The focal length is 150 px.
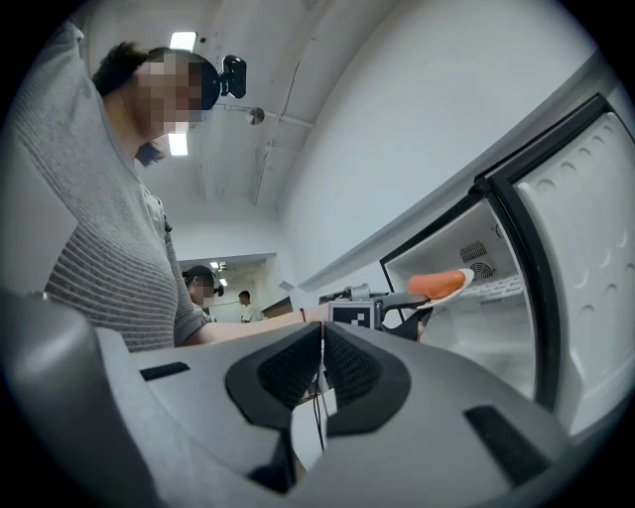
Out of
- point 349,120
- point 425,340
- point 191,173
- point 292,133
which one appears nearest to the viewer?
point 425,340

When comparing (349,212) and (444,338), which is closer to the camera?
(444,338)

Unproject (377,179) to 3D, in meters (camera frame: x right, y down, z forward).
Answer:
(0.417, -0.515, 0.974)

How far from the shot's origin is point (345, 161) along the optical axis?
121.8cm

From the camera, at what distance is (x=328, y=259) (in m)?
1.600

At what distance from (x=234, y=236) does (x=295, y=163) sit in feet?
5.288

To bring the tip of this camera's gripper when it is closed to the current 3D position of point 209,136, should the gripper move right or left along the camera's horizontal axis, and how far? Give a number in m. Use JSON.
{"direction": "left", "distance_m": 1.422}

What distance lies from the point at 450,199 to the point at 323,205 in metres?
1.163

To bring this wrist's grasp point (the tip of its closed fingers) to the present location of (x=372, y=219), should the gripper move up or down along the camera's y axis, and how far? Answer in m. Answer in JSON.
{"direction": "up", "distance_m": 0.285}

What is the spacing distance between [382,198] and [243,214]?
2.553 metres

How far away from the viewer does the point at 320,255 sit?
1732mm

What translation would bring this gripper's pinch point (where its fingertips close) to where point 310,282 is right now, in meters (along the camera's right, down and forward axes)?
(-0.132, 0.422, 2.125)

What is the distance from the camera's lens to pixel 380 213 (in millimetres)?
1002

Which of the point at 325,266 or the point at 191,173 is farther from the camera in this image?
the point at 191,173

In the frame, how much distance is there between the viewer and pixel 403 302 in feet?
0.713

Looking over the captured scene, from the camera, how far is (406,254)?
39.4 cm

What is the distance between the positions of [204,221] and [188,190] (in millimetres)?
731

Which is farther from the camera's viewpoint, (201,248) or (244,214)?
(244,214)

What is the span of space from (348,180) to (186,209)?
2844 mm

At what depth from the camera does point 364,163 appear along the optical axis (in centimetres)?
104.5

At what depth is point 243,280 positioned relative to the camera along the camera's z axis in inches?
186.27

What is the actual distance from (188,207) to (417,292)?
3.352 meters

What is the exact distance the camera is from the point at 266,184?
7.883ft

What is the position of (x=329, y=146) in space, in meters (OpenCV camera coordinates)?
(0.111, -1.090, 1.374)

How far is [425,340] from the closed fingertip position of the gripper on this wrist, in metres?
0.535

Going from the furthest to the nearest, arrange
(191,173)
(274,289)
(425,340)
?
(274,289) > (191,173) > (425,340)

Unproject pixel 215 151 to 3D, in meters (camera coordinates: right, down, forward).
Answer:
(-1.471, -1.418, 1.646)
